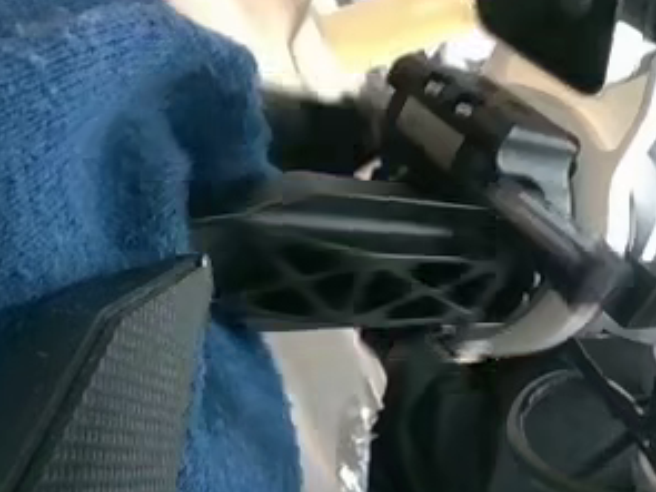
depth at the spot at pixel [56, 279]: 9.0 cm
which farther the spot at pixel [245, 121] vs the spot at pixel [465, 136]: The spot at pixel [465, 136]
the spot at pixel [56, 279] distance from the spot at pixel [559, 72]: 10.8 cm
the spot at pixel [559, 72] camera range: 16.3 cm
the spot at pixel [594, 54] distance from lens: 15.2 cm
